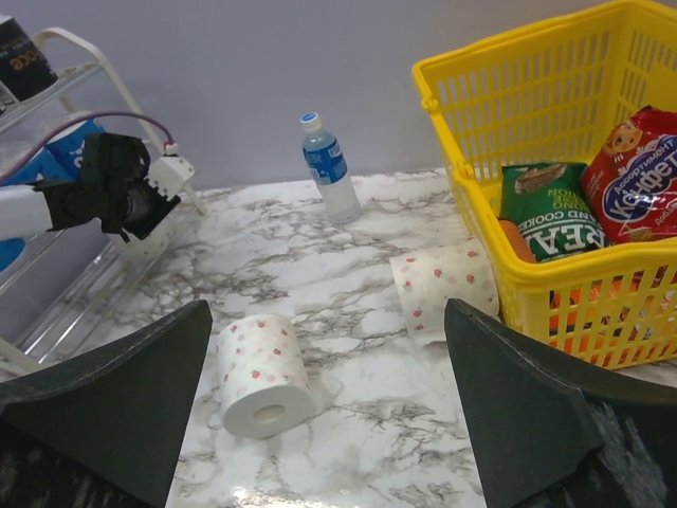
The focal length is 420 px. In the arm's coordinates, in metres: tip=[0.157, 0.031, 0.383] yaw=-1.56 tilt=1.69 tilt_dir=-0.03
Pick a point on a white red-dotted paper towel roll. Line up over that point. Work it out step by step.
White red-dotted paper towel roll: pixel (267, 401)
Where the gripper would land: below the image
Offset right in the image ≈ -0.167 m
Offset up in the image ≈ 0.143 m
Image right, in the arm's axes = (cos(yaw), sin(yaw)) = (cos(-1.56), sin(-1.56)) = (0.011, -1.000)
Image up, in the arm's axes = (-sin(yaw), cos(yaw)) = (1.000, 0.011)
Move = offset right · image right + offset up · image up = -0.167 · (0.011, -1.000) + 0.143 · (1.000, 0.011) = (0.141, 0.169) m
New position = tip + move = (0.157, 0.031) + (0.141, 0.169) = (0.298, 0.200) m
Distance to move = √(0.141² + 0.169²) = 0.220 m
Lined up already (within 0.02 m)? 0.220 ≥ 0.02, so no
